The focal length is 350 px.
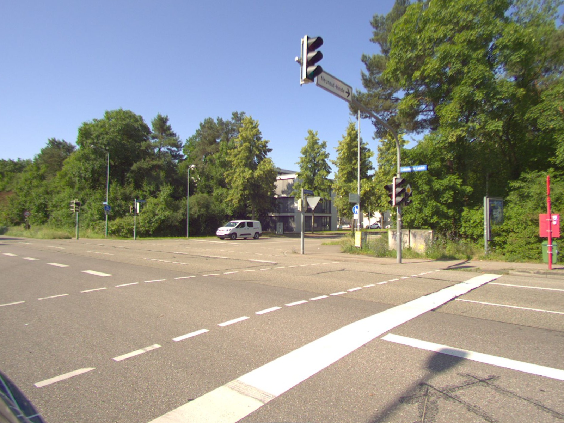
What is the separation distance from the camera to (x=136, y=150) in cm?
4445

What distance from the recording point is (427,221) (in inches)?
743

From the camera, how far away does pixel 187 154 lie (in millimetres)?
60001

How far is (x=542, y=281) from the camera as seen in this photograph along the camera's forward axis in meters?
9.67

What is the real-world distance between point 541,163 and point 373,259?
51.6 ft

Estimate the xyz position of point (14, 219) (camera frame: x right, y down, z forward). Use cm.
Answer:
(-4420, 123, 5845)

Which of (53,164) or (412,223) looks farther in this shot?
(53,164)

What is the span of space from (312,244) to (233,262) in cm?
1606

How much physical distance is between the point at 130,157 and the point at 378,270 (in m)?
39.5

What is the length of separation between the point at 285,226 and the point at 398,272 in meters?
49.5

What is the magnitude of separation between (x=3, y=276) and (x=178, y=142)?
3859 centimetres

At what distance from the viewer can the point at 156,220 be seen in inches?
1451

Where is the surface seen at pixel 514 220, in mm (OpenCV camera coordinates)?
(10495, 414, 15831)

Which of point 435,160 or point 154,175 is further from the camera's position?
point 154,175

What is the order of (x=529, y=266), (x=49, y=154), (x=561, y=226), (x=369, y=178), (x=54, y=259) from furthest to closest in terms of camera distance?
(x=49, y=154)
(x=369, y=178)
(x=54, y=259)
(x=529, y=266)
(x=561, y=226)

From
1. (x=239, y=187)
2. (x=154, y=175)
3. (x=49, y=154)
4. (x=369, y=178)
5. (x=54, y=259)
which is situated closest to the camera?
(x=54, y=259)

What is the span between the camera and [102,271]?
32.5ft

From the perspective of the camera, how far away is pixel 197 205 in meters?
39.6

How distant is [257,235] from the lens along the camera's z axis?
3416cm

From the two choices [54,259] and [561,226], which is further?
[54,259]

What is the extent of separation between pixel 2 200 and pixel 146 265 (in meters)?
64.8

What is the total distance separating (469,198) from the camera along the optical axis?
22316mm

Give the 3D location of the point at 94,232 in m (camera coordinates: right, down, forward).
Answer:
(-20.63, 2.22, 38.73)
